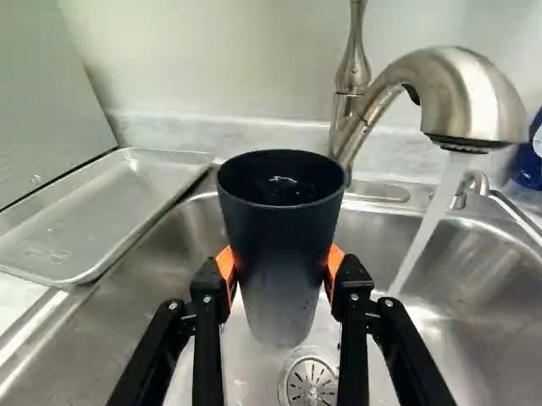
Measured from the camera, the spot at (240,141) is 44 centimeters away.
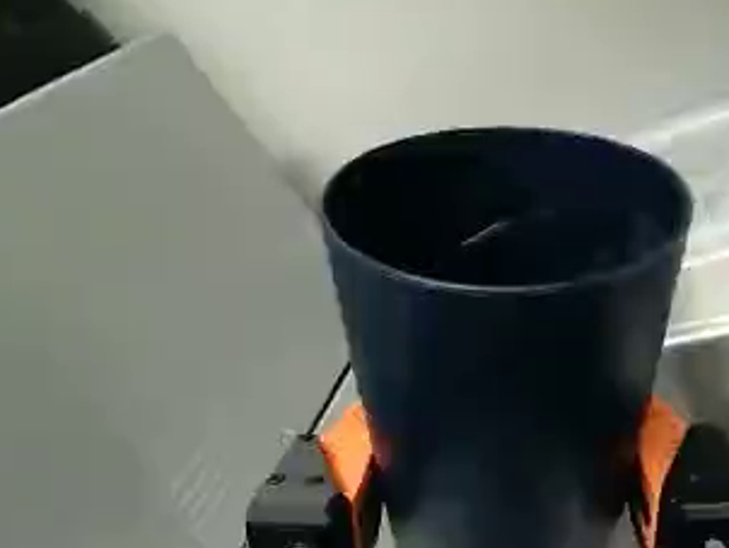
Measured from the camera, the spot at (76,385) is 38 centimeters away.
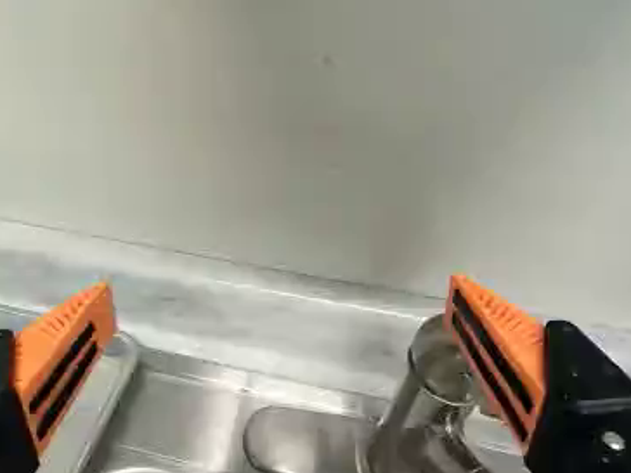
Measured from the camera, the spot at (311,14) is 23 centimeters away.
